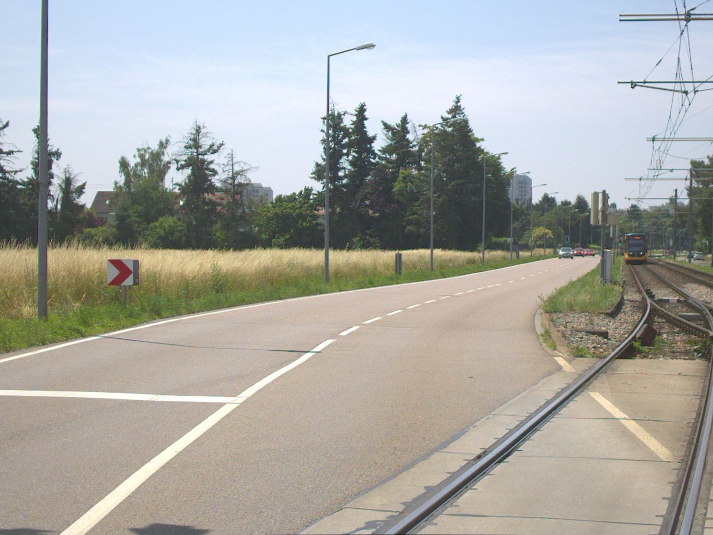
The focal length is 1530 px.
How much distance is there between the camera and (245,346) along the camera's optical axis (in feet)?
72.2

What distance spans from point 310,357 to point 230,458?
30.6 feet

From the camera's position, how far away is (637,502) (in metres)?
9.40

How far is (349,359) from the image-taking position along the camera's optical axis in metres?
20.0

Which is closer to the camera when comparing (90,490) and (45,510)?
(45,510)

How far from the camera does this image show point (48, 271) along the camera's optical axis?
1116 inches

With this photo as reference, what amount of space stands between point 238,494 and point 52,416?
4.26 m

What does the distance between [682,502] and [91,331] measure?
15781mm

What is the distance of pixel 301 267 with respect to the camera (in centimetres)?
5214

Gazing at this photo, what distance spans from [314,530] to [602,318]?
2451cm

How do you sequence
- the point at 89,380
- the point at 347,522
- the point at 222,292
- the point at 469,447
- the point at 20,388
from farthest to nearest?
1. the point at 222,292
2. the point at 89,380
3. the point at 20,388
4. the point at 469,447
5. the point at 347,522

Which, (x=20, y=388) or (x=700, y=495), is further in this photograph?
(x=20, y=388)

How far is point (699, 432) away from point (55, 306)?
16.8 meters

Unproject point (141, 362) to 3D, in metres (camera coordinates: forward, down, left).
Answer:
(18.62, 1.15, 2.61)

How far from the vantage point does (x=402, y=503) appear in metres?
9.24

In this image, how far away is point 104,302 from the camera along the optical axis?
101 ft

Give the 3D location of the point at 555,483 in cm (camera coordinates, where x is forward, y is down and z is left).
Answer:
(1005, 141, -131)

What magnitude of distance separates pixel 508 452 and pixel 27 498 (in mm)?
4056

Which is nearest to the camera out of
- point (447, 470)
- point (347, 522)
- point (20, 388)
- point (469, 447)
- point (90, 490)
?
point (347, 522)

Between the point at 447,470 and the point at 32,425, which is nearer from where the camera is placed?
the point at 447,470

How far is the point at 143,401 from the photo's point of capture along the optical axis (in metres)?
14.4

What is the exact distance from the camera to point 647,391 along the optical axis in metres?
16.4

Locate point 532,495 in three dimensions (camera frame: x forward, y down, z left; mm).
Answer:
(9732, 1443, -1125)
